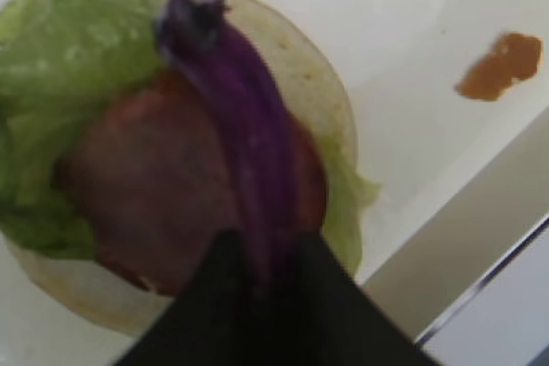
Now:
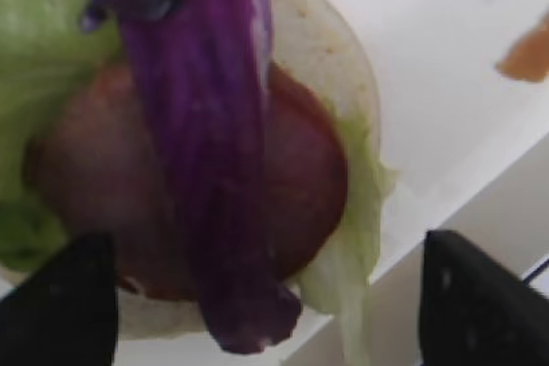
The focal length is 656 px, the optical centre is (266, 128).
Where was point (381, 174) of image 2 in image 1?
[359, 184]
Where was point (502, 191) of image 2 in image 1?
[467, 197]
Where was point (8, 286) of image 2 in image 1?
[36, 288]
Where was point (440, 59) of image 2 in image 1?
[405, 83]
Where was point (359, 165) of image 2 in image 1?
[335, 176]
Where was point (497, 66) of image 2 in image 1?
[456, 87]
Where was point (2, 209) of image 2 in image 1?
[38, 215]
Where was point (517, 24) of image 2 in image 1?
[470, 52]
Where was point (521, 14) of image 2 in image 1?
[473, 42]
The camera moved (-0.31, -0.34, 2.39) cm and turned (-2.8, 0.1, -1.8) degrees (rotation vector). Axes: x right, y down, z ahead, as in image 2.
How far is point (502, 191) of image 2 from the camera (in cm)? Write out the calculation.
In image 1: (467, 197)
Lens distortion: small
Without the rotation = (467, 197) rotated by (2.8, -0.1, 1.8) degrees = (463, 171)
Shift in x = 463 - 502 = -39 px
Pixels from centre = 463 - 266 = 197 px
Depth = (focal length * move right - pixels from centre * move ahead) / shift = (656 * (-0.31) - 197 * 2.39) / (-39) = (-203.36 - 470.83) / (-39) = -674.19 / (-39) = 17.3 cm
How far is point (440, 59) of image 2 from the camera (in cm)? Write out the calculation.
In image 1: (405, 83)
Lens distortion: small
Without the rotation = (405, 83) rotated by (2.8, -0.1, 1.8) degrees = (406, 55)
Shift in x = 406 - 440 = -34 px
Pixels from centre = 406 - 266 = 140 px
Depth = (focal length * move right - pixels from centre * move ahead) / shift = (656 * (-0.31) - 140 * 2.39) / (-34) = (-203.36 - 334.6) / (-34) = -537.96 / (-34) = 15.8 cm
